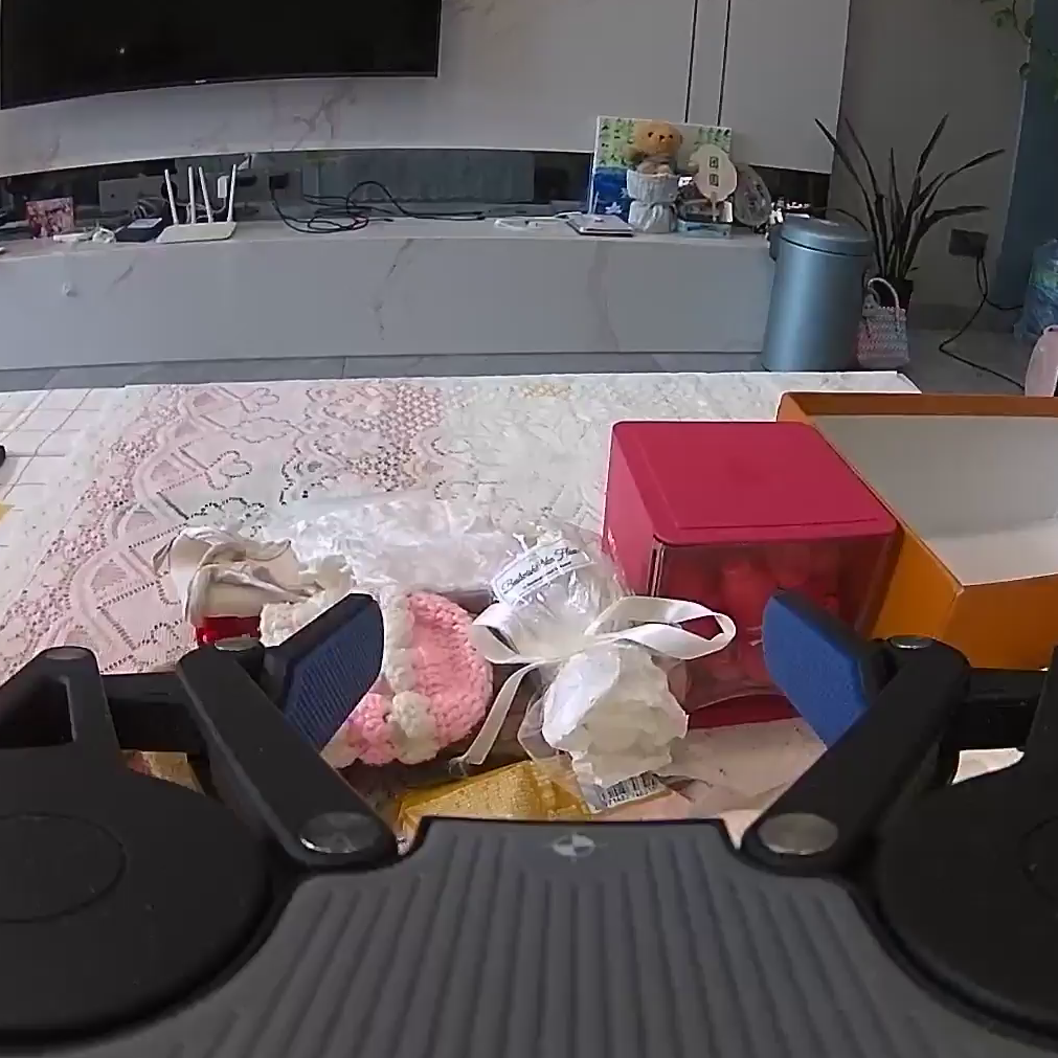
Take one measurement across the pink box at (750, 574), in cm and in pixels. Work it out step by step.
True size ≈ 15.7 cm
Edge pixels: (750, 423), (750, 720)
Size in the image = 720 − 423 = 297 px
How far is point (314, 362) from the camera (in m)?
1.843
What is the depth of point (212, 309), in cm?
174.8
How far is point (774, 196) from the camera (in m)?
2.163
